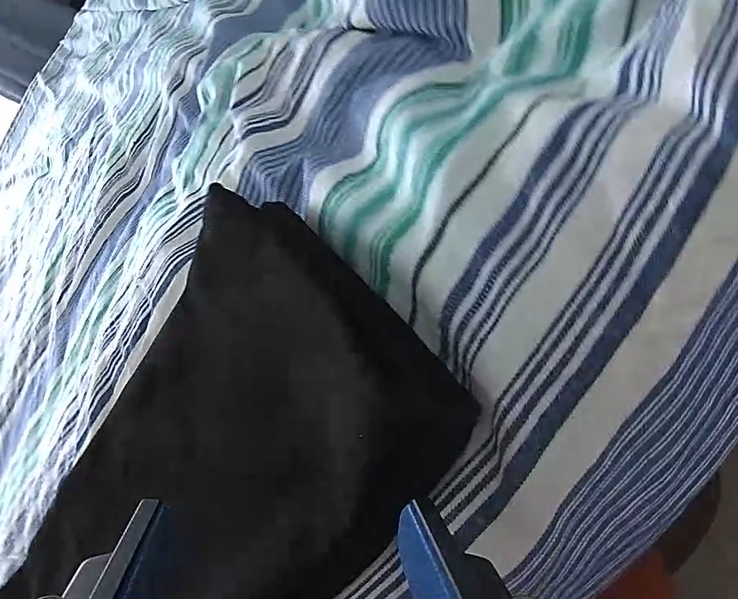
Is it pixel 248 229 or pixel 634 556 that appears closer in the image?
pixel 634 556

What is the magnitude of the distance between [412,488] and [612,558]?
63 mm

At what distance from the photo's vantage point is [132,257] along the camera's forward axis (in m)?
0.33

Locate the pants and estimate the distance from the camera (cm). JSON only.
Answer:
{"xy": [276, 372], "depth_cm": 16.1}

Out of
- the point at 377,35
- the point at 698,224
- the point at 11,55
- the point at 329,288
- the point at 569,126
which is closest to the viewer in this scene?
the point at 698,224

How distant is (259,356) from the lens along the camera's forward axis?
0.551ft

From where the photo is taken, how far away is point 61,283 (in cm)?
42.6

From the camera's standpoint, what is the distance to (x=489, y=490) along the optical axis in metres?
0.12

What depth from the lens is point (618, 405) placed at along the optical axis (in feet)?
0.38

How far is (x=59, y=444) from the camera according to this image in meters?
0.31

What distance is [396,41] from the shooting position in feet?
0.71

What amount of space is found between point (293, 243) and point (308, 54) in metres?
0.14

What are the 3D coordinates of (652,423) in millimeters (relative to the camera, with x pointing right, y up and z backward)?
(73, -28, -112)

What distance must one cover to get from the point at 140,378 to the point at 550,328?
0.17m

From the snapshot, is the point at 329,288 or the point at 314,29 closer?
the point at 329,288

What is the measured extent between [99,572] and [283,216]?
0.14m

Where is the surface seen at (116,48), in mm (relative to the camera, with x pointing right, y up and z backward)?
(-364, 408, -652)

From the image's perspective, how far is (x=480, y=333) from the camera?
13.1 cm
